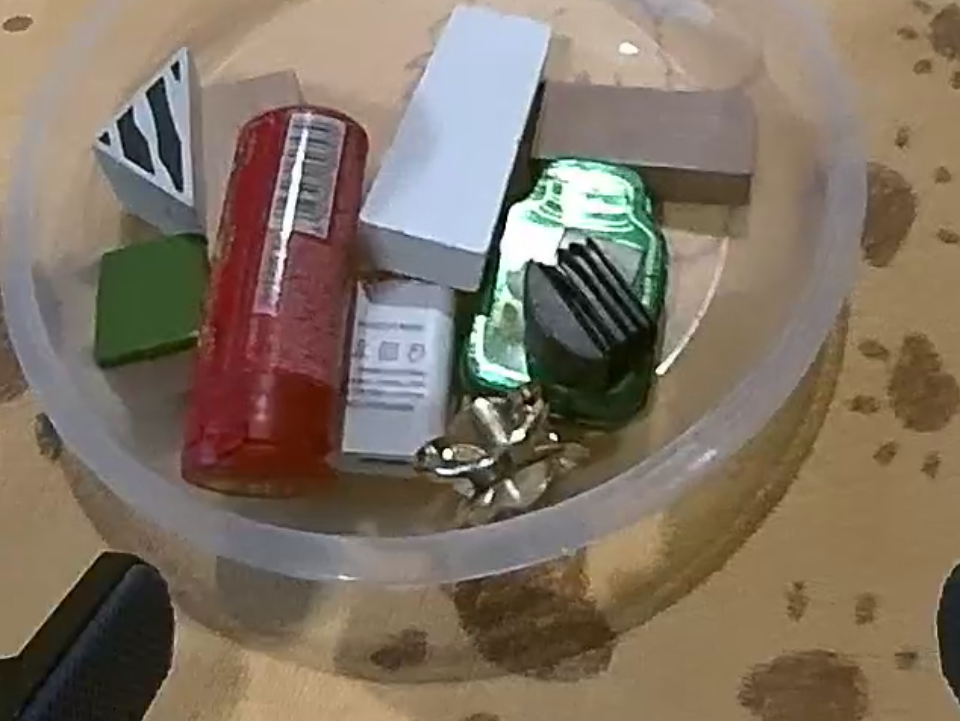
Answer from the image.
[request] Which way should a virtual pan shift the view, right or left, so that the red cylindrical can at [265, 402] drifts toward the centre?
a. left b. right
[reply] a. left
[request] Viewed from the camera, which direction does the brown wooden block at [686, 143] move if it trades places with the red cylindrical can at [265, 402]: right or left?
a. left b. right
[reply] a. left
[request] Suppose the robot is aiming for the brown wooden block at [686, 143] but is positioned above the green block at [147, 293] by mistake. To fix this, should it move left or right?
a. right b. left
[reply] a. right
